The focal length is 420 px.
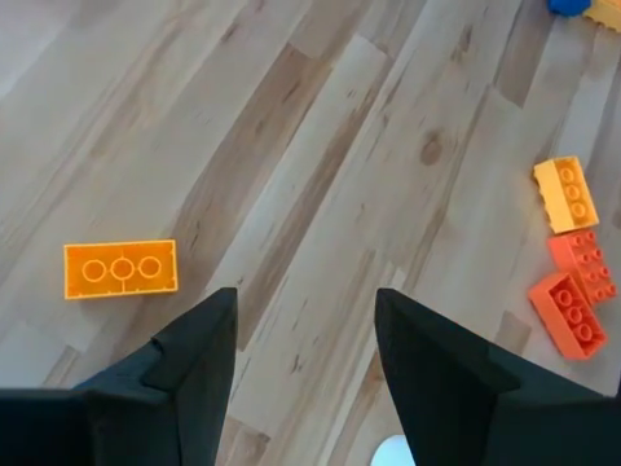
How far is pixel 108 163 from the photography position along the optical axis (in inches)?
10.46

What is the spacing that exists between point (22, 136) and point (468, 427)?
291 mm

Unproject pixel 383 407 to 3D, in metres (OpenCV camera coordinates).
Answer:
(0.052, 0.125, 0.304)

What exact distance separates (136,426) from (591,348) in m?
0.41

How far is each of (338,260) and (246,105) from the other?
0.441 feet

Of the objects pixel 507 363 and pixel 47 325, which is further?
pixel 47 325

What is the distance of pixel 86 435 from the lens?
0.03 metres

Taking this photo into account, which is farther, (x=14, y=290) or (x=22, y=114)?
(x=22, y=114)

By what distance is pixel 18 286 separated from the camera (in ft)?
0.77

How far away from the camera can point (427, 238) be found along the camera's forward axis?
0.35 m

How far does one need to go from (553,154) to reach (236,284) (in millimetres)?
330

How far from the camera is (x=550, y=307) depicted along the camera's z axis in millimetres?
355

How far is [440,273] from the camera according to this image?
344mm

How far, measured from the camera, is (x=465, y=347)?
7.6 centimetres

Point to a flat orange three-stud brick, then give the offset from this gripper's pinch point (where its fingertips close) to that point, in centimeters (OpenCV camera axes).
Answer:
[120, 269], offset (-11.4, 0.2, 13.1)

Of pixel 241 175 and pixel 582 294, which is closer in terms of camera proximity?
pixel 241 175

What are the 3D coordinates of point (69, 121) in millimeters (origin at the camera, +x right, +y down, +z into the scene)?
(-159, -74, 262)

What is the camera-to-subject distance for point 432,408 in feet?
0.26
